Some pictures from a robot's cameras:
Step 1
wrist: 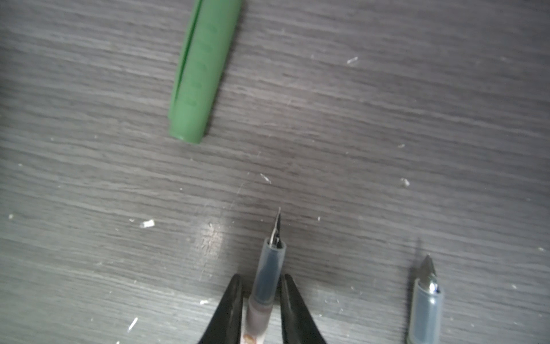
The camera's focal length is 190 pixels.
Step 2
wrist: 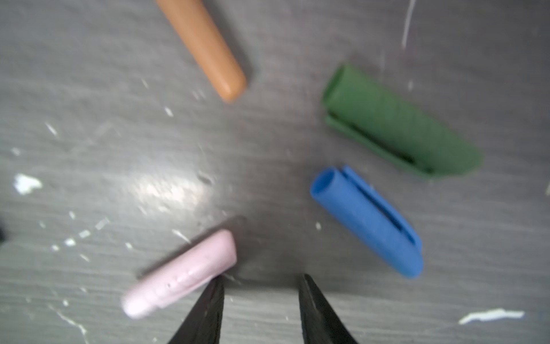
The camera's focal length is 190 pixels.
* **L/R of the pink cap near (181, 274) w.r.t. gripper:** left
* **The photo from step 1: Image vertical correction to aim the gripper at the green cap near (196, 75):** up
